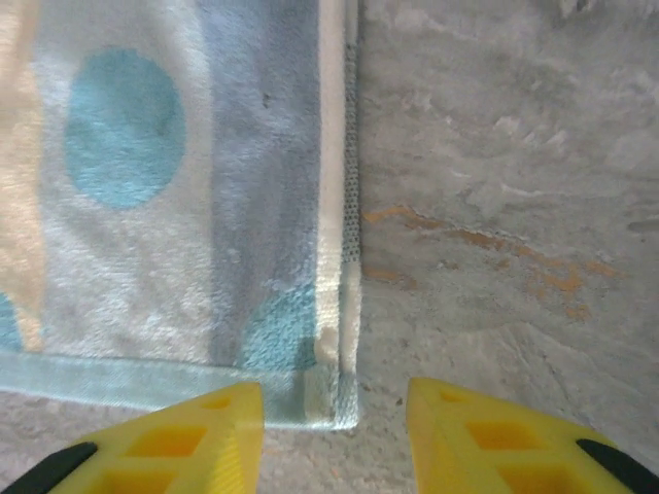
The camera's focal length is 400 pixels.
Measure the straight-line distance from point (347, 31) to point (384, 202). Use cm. Somewhere around 4.7 cm.
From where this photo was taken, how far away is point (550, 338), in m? Estimated at 0.093 m.
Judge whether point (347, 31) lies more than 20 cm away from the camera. No
